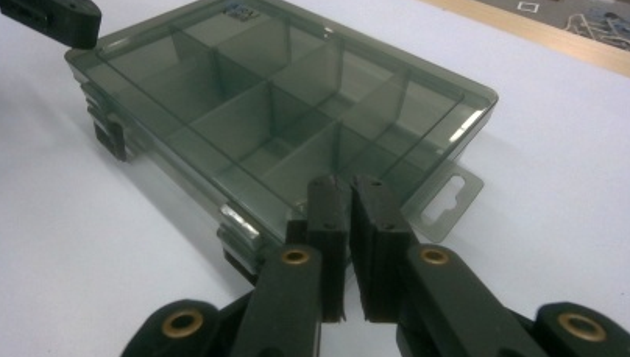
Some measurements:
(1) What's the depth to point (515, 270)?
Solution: Depth: 158 mm.
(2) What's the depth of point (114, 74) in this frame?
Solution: That's 186 mm.
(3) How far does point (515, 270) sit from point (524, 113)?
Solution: Roughly 125 mm.
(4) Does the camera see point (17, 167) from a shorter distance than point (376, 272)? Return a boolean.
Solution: false
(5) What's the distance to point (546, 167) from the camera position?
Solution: It's roughly 199 mm from the lens.
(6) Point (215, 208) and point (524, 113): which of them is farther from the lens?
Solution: Point (524, 113) sits farther back.
